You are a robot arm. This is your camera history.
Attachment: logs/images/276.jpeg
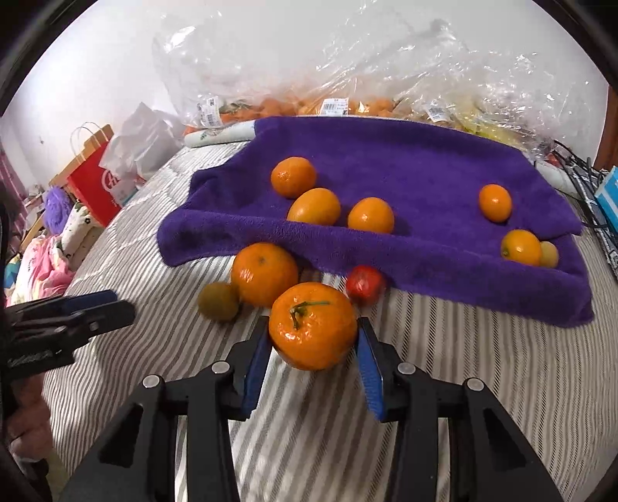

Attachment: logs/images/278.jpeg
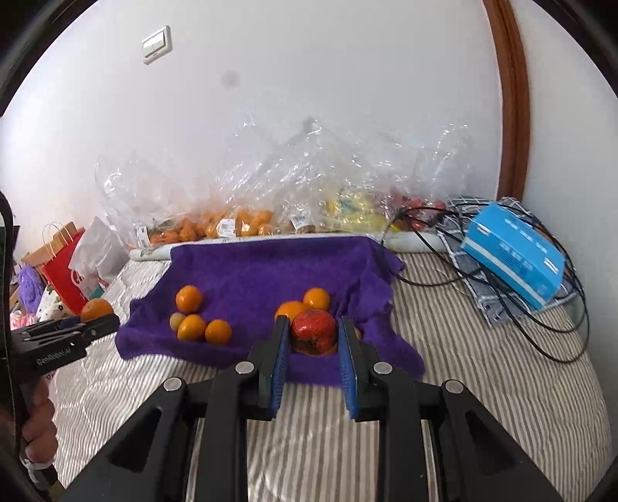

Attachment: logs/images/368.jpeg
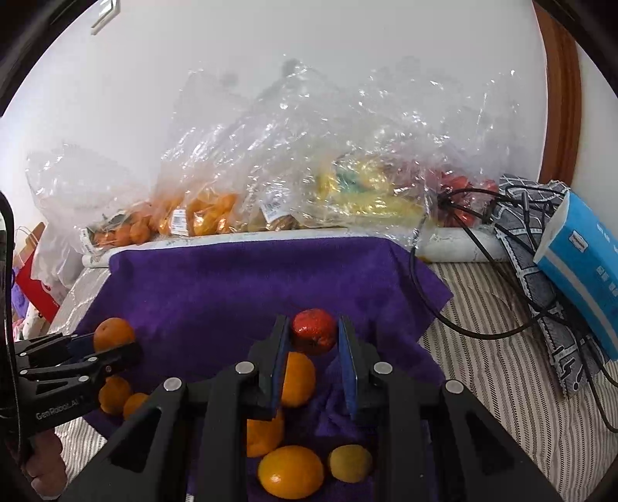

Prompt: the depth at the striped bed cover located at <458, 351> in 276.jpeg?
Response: 11.6 cm.

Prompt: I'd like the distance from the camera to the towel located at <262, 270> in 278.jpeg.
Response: It's roughly 36.8 cm from the lens.

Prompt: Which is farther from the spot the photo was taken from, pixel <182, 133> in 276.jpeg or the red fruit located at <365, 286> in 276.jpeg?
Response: Pixel <182, 133> in 276.jpeg is further away.

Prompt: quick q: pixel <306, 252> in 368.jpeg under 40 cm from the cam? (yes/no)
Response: yes

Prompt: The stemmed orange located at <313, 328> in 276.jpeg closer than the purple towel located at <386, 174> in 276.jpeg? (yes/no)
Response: yes

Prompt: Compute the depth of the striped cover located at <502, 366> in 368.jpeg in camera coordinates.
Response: Around 12.5 cm.

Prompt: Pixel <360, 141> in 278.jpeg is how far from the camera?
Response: I'd say 43.4 cm.

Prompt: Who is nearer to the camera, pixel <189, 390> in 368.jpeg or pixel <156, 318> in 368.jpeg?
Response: Closer: pixel <189, 390> in 368.jpeg

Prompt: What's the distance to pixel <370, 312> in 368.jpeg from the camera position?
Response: Maybe 16.5 cm.

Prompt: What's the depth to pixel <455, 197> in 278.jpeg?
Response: Looks like 44.1 cm.

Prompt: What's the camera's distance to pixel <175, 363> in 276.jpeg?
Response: Pixel <175, 363> in 276.jpeg sits about 13.5 cm away.

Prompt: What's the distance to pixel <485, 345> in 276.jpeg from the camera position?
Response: I'd say 11.4 cm.

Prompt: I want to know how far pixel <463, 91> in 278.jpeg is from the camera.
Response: I'd estimate 33.2 cm.

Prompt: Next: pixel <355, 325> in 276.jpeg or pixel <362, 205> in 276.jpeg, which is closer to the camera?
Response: That's pixel <355, 325> in 276.jpeg.

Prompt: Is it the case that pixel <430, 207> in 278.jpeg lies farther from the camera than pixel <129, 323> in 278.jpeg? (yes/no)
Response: yes

